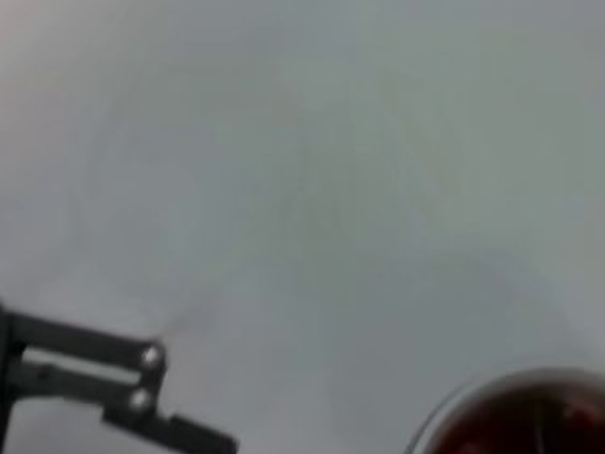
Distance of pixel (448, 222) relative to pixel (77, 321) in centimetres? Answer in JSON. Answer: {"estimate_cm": 13.6}
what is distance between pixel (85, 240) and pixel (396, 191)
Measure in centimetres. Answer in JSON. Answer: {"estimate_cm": 11.5}
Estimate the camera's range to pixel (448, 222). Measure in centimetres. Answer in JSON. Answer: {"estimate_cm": 35.1}
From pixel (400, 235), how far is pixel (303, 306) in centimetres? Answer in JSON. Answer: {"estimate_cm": 4.3}
